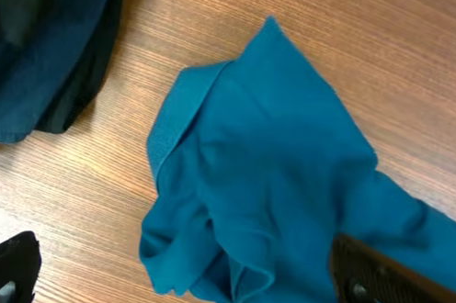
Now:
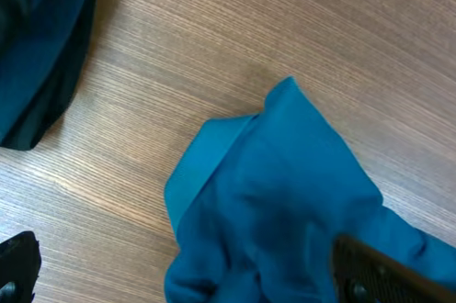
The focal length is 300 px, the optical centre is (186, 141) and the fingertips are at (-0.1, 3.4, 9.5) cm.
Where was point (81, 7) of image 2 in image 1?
out of view
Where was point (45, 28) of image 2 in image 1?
[76, 9]
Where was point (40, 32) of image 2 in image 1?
[72, 14]
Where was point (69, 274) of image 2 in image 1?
[102, 256]
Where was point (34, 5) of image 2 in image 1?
out of view
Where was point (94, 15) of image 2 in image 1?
out of view
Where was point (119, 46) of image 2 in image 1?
[147, 29]
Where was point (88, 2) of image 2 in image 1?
out of view
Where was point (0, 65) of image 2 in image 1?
[33, 46]
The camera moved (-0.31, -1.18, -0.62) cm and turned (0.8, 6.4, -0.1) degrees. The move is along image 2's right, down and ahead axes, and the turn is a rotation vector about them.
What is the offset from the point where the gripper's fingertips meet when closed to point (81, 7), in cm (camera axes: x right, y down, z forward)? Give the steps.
Same point in image 1: out of view, so can't triangulate
Estimated depth: about 24.2 cm
Right of the camera: about -8.6 cm
Down from the camera: about -10.9 cm
From the fingertips = (right, down, depth) - fingertips = (-8.6, -10.9, 24.2) - (-0.1, 3.4, 9.5) = (-8.5, -14.3, 14.7) cm
Between the fingers? no
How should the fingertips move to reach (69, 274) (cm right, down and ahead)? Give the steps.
Same point in image 1: (102, 256)
Lens distortion: small
Without the rotation = (102, 256) rotated by (-0.8, -6.4, 0.1) degrees = (64, 265)
Shift in y = 265 - 274 = -9 px, too small to triangulate
Estimated depth: about 29.7 cm
Right of the camera: about -11.7 cm
Down from the camera: about 13.3 cm
From the fingertips = (right, down, depth) - fingertips = (-11.7, 13.3, 29.7) - (-0.1, 3.4, 9.5) = (-11.6, 9.9, 20.2) cm
Between the fingers? no
